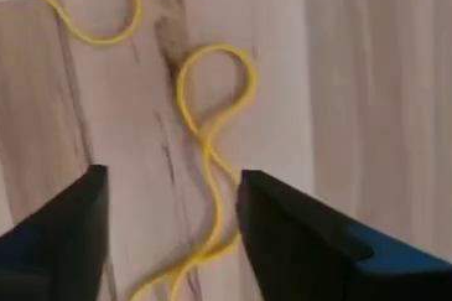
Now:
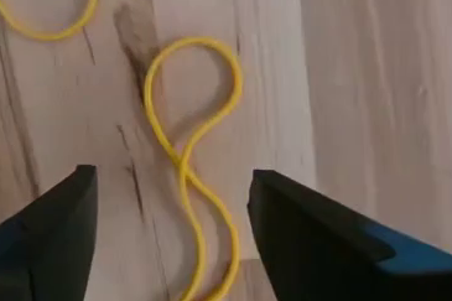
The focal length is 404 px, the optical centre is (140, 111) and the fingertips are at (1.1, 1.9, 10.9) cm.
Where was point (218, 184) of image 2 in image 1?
[233, 161]
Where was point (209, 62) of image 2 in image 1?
[230, 64]
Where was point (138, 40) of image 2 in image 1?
[173, 45]
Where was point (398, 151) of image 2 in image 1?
[380, 139]
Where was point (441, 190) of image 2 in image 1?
[413, 172]
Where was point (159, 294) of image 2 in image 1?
[183, 243]
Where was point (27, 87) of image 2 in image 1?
[85, 81]
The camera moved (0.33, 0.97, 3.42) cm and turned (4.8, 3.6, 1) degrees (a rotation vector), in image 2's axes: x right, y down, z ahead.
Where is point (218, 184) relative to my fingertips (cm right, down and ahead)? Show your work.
In image 1: (233, 161)
Lens distortion: small, but the parallax is too slight for a reliable depth
Depth ≈ 12.8 cm
Right of the camera = (x - centre x) × depth / focal length = (218 - 140) × 12.8 / 404 = 2.5 cm
Down from the camera = (y - centre y) × depth / focal length = (184 - 111) × 12.8 / 404 = 2.3 cm
From the fingertips = (right, down, depth) - fingertips = (2.5, 2.3, 12.8) - (1.1, 1.9, 10.9) = (1.4, 0.4, 1.9) cm
Is that point where the fingertips would close? no
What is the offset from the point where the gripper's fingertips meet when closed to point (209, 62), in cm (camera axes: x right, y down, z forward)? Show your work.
In image 1: (230, 64)
Lens distortion: small
With the camera's turn undone = (230, 64) rotated by (-4.8, -3.6, -1) degrees = (203, 97)
Disparity in y = 97 - 62 = 35 px
Pixels from centre = 97 - 111 = -14 px
Depth = (focal length × move down - pixels from centre × move ahead) / disparity = (404 × 0.97 - (-14) × 3.42) / 35 = (391.88 - (-47.88)) / 35 = 439.76 / 35 = 12.6 cm
Right of the camera = (x - centre x) × depth / focal length = (209 - 140) × 12.6 / 404 = 2.2 cm
Down from the camera = (y - centre y) × depth / focal length = (62 - 111) × 12.6 / 404 = -1.5 cm
From the fingertips = (right, down, depth) - fingertips = (2.2, -1.5, 12.6) - (1.1, 1.9, 10.9) = (1.1, -3.4, 1.7) cm
Is that point where the fingertips would close? no
